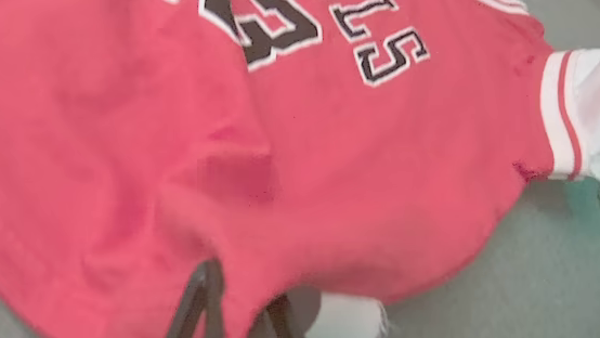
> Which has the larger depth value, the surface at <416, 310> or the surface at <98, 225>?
the surface at <416, 310>
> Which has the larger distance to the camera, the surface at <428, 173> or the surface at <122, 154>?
the surface at <428, 173>
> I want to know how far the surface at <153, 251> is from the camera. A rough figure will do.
roughly 16 centimetres
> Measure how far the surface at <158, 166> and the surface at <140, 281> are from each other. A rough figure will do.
roughly 5 centimetres
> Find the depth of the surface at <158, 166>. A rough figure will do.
roughly 19 centimetres
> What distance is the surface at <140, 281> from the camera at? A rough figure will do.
roughly 15 centimetres
